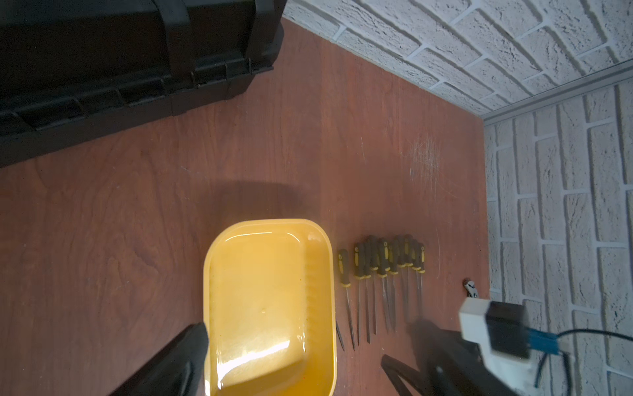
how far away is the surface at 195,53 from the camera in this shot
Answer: ~0.190 meters
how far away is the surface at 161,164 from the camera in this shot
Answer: ~0.277 meters
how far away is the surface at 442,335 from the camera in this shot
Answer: ~0.079 meters
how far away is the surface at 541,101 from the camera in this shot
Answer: ~0.614 meters
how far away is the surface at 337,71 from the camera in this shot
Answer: ~0.427 meters
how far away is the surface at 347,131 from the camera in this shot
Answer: ~0.426 meters
